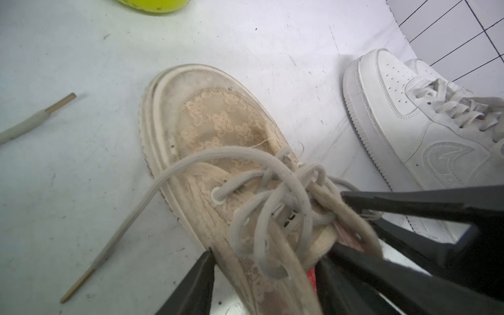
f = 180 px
If the lens is focused on the white leather sneaker seen at [431, 131], should I tell the photographer to turn the focus farther or nearer to sharpen the shoe seen at [193, 141]?
A) farther
B) nearer
=> B
On which side should I place a label so it stays clear of the white leather sneaker seen at [431, 131], right or left?
A) right
B) left
=> B
For a person facing the camera, which one is on their right, the white leather sneaker seen at [431, 131] or the shoe seen at [193, 141]?
A) the shoe
B) the white leather sneaker
=> A
